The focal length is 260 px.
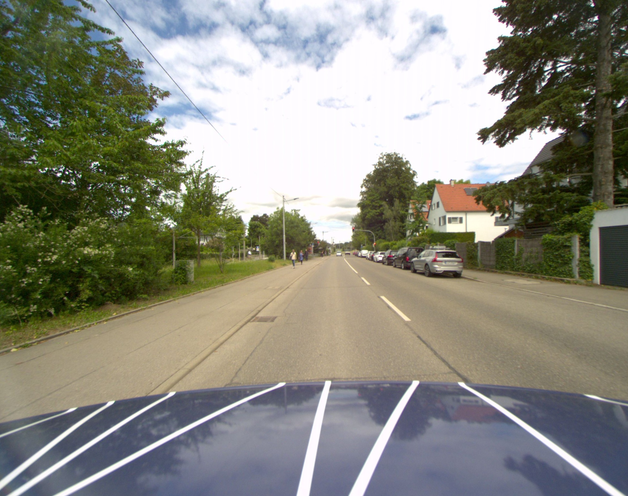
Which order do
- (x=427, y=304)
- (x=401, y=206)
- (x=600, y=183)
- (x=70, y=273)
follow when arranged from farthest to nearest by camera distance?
(x=401, y=206)
(x=600, y=183)
(x=427, y=304)
(x=70, y=273)

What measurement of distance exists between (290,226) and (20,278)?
31381 mm

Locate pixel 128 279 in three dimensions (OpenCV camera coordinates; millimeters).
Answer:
(-4743, 806, 6964)

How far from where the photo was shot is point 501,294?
10.0m

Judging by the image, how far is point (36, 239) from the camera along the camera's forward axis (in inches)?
238

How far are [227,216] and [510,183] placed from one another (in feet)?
62.9

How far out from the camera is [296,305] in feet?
26.6

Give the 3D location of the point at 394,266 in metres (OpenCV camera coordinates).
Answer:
(7.54, 1.73, 23.76)

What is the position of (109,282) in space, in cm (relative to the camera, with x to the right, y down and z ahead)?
(-544, 92, 727)

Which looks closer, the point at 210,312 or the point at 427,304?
the point at 210,312

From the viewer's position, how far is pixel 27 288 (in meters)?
5.51

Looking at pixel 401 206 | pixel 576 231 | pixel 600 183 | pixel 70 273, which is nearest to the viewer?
pixel 70 273

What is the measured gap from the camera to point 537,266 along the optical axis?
12273 mm

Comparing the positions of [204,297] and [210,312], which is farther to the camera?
[204,297]

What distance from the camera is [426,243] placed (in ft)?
94.5

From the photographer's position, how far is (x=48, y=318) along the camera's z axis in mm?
5802

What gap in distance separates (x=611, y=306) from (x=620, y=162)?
10.3 metres

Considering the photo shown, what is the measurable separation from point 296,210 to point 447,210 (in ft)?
82.6

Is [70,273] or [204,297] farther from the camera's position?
[204,297]

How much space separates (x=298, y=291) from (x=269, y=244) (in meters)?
29.9

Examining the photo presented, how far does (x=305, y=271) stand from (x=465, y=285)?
1122 cm

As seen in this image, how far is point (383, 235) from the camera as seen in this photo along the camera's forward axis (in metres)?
60.7

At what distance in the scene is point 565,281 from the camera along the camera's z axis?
1060 cm
